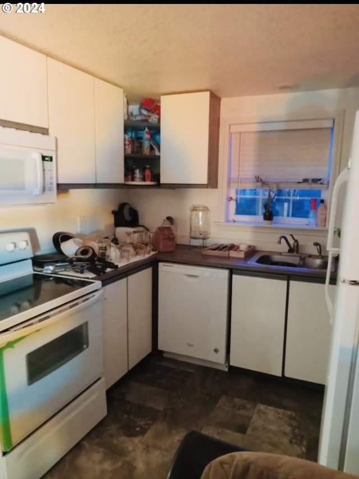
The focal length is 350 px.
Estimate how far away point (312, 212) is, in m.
2.936
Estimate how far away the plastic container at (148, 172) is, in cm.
310.7
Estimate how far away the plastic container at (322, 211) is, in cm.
284.2
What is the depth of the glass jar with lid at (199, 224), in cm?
323.8
